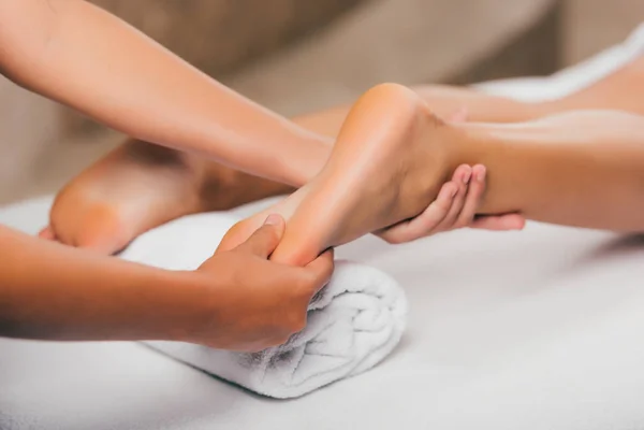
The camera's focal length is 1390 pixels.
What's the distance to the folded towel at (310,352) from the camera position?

Roughly 135.3 cm.

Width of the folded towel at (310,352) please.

Roughly 14.9 cm.

